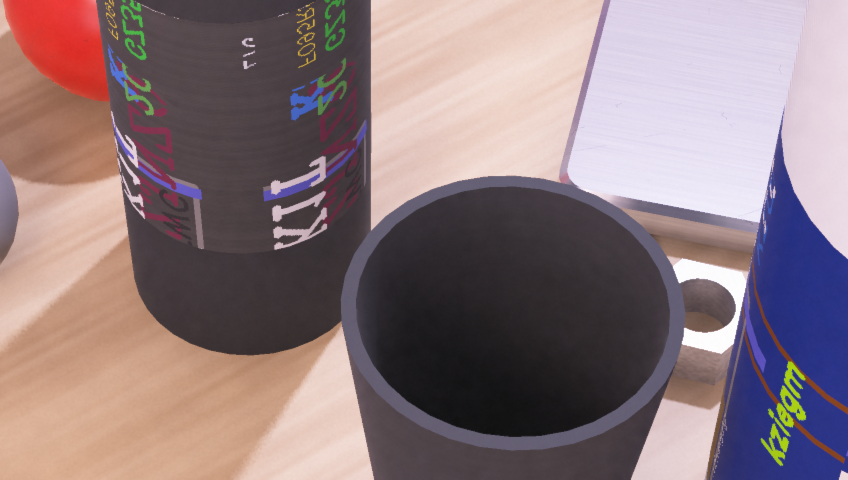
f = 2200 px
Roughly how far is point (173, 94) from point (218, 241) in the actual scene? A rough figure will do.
About 5 cm.

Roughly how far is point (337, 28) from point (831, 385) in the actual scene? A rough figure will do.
About 14 cm.

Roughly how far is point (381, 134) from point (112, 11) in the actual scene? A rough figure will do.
About 13 cm.

